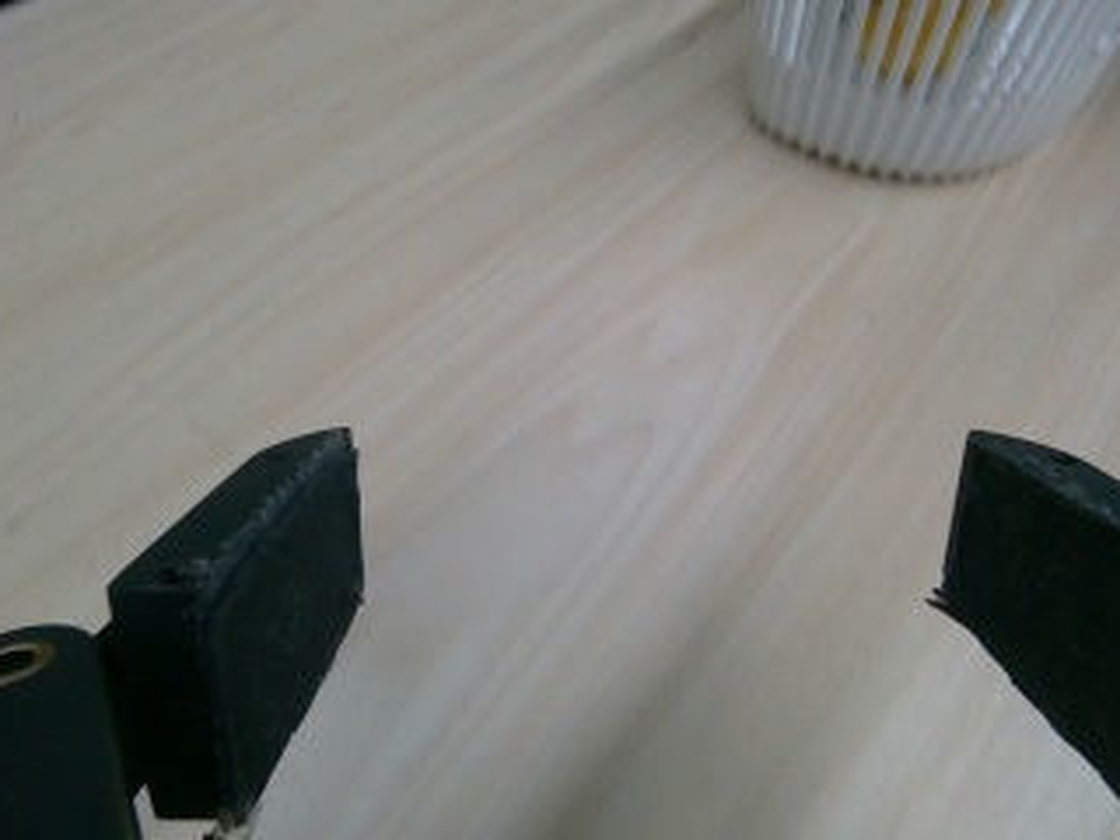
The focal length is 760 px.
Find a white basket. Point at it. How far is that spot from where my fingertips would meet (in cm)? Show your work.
Where the fingertips would meet: pixel (653, 471), depth ≈ 11.4 cm
White basket: pixel (915, 89), depth ≈ 24.1 cm
Ahead = object depth − fingertip depth = 24.1 − 11.4 = 12.7 cm
Right of the fingertips ≈ 9.5 cm
Down from the fingertips ≈ -11.3 cm
Distance = √(ahead² + right² + down²) = √(12.7² + 9.5² + (-11.3)²) = 19.5 cm
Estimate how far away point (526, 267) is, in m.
0.246
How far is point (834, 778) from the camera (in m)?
0.160
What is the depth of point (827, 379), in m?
0.220
